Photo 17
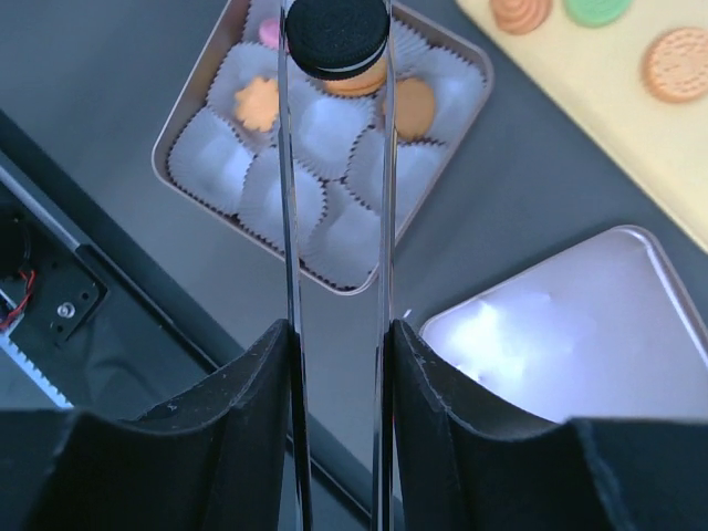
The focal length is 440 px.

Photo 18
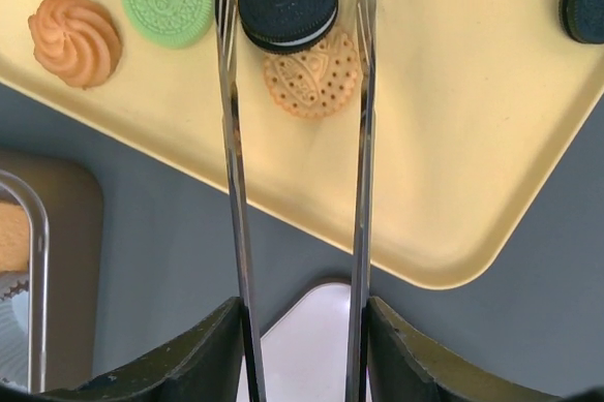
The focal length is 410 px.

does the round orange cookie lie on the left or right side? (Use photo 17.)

Right.

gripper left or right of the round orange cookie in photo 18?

Right.

